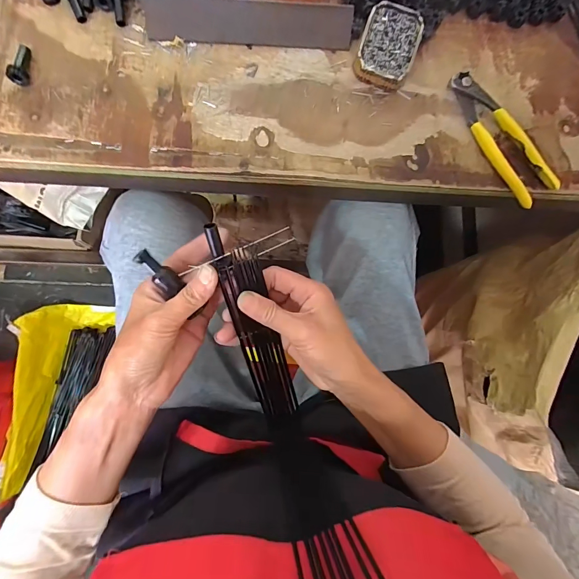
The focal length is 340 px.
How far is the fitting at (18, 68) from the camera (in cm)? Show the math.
Edges: (21, 44), (19, 85)
Real size across the line of sight ≈ 4.1 cm
Apparent size = sqrt((21 - 19)^2 + (85 - 44)^2) = 41 px
Distance from the camera = focal length * real size / apparent size = 340 * 4.1 / 41 = 34.0 cm
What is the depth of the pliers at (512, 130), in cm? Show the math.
Edges: (464, 71), (549, 189)
Real size across the line of sight ≈ 16.0 cm
Apparent size = sqrt((549 - 464)^2 + (189 - 71)^2) = 145 px
Distance from the camera = focal length * real size / apparent size = 340 * 16.0 / 145 = 37.5 cm
